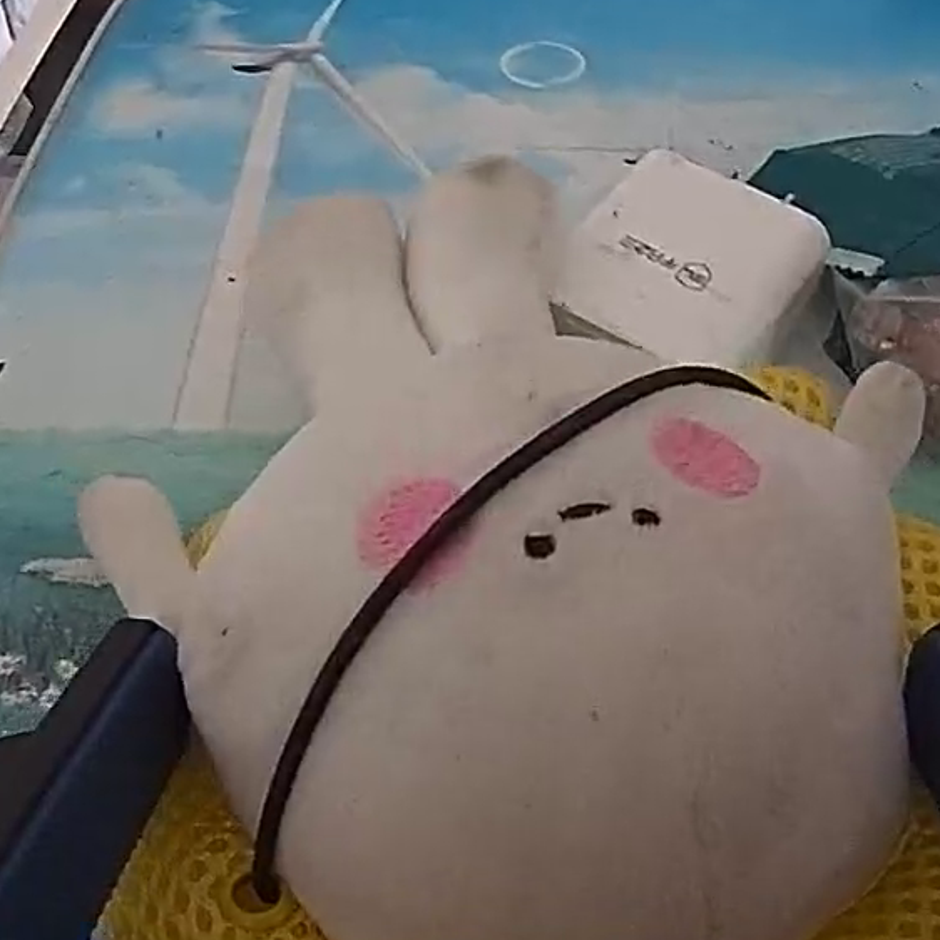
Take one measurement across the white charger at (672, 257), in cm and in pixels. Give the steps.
Real span ≈ 4.1 cm
Opposite edges: (583, 219), (805, 315)
Span in the image = √((805 - 583)² + (315 - 219)²) = 242 px
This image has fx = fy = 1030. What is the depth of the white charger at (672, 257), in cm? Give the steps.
Depth = focal length · real span / span in the image = 1030 · 4.1 / 242 = 17.5 cm
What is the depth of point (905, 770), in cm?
9.7
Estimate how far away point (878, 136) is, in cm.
22.7
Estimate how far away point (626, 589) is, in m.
0.091
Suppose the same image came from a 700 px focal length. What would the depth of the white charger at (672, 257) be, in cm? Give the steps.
Depth = focal length · real span / span in the image = 700 · 4.1 / 242 = 11.9 cm
